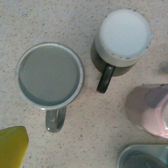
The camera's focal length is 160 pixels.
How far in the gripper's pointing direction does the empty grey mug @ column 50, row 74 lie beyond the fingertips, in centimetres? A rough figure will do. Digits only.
9

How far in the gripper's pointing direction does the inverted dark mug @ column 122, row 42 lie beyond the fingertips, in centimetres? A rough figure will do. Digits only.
12

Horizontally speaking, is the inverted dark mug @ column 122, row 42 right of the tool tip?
yep

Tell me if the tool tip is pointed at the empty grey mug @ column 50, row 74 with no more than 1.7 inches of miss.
nope

